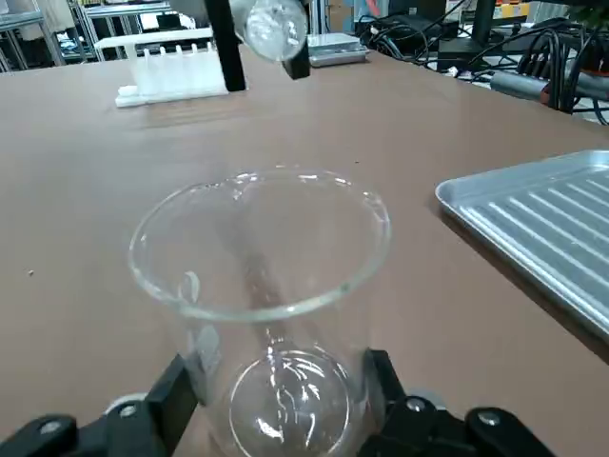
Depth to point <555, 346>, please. 185 millimetres or so.
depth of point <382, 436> Its depth is about 82 millimetres.
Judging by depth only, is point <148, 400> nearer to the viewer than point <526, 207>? yes
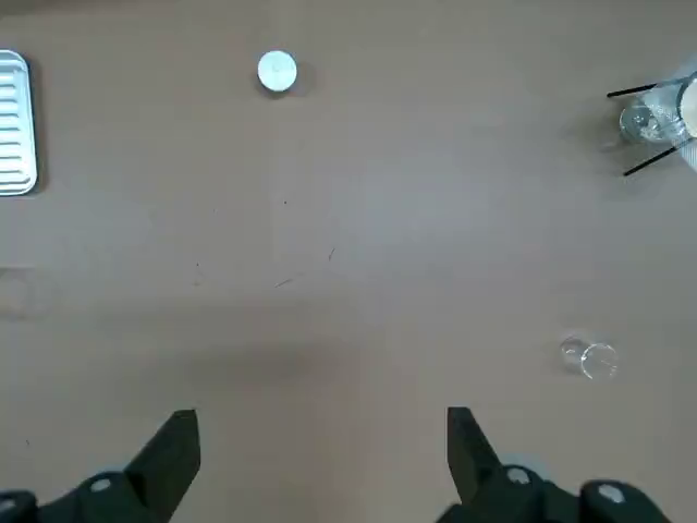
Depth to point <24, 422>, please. 616 millimetres or so.
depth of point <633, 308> Its depth is about 623 millimetres.
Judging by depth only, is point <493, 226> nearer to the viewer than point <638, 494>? no
